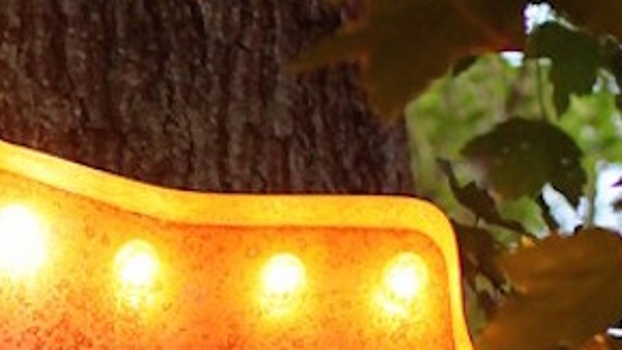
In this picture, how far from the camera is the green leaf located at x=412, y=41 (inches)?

46.7

